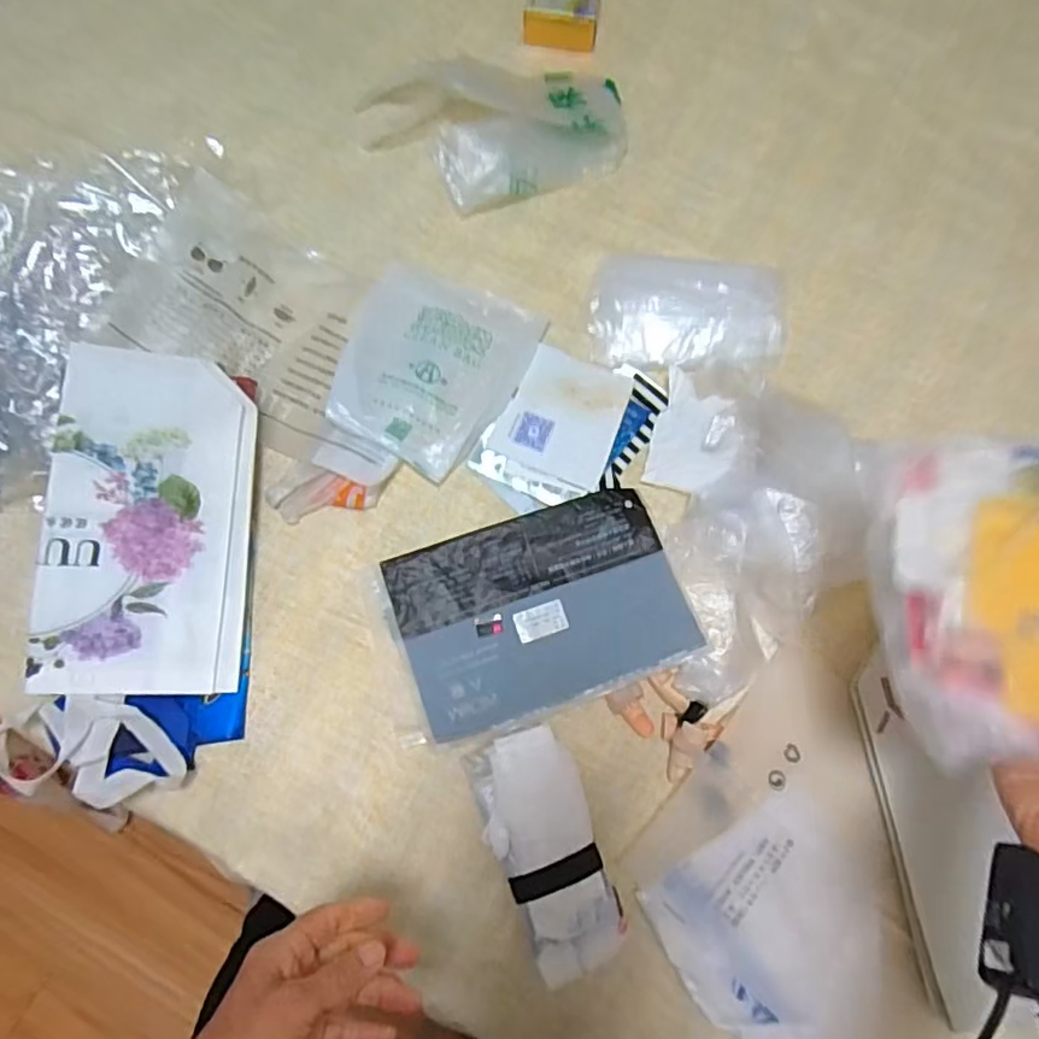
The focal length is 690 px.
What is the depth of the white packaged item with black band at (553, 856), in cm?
61.2
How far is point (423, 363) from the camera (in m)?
0.700
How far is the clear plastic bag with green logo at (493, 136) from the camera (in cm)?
77.2
